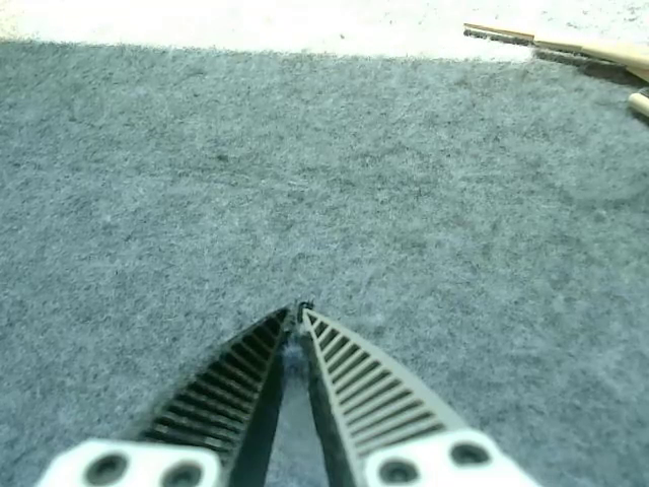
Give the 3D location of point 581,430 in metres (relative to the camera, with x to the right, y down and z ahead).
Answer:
(0.082, 0.060, 0.147)

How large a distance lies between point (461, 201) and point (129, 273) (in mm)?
149

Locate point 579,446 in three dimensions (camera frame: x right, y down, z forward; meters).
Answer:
(0.081, 0.064, 0.145)

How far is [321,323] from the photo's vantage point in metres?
0.125

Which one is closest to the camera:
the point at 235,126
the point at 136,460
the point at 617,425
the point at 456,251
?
the point at 136,460

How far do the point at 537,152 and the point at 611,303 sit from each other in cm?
6.9

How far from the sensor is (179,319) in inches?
7.52

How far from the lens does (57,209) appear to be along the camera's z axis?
0.230 m

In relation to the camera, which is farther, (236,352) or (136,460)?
(236,352)

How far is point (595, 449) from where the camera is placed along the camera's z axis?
5.66 inches

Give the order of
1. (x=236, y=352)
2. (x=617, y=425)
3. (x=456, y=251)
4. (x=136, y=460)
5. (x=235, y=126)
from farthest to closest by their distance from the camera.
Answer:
(x=235, y=126) > (x=456, y=251) > (x=617, y=425) > (x=236, y=352) > (x=136, y=460)

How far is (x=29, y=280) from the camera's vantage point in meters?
0.214

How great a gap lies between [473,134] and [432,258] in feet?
0.206

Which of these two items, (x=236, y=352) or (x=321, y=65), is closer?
(x=236, y=352)

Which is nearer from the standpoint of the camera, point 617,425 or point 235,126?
point 617,425

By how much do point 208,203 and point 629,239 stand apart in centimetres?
17.4

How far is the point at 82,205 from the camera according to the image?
8.99 inches

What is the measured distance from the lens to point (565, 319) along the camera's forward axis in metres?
0.162

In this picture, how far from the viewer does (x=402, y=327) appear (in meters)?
0.172

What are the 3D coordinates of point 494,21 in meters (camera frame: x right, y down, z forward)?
(0.086, -0.112, 0.231)

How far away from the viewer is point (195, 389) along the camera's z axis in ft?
0.315

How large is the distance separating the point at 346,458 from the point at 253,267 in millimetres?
125

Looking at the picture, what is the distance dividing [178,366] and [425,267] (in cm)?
10.5
